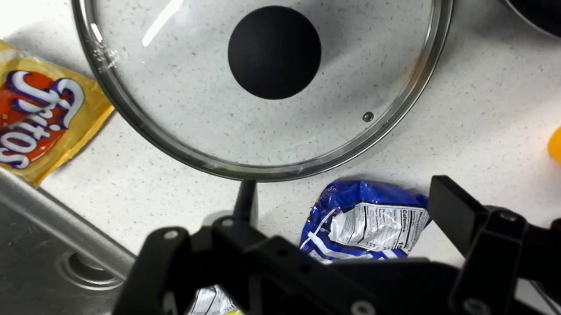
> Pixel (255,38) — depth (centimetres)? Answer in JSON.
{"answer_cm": 19.1}
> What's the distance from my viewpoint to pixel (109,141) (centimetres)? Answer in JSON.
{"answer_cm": 29.4}
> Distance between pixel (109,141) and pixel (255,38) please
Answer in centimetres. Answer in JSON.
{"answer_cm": 18.6}
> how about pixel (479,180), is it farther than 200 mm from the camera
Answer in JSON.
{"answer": true}
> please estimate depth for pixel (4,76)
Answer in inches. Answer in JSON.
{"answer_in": 8.5}
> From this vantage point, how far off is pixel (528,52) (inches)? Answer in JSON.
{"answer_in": 11.1}
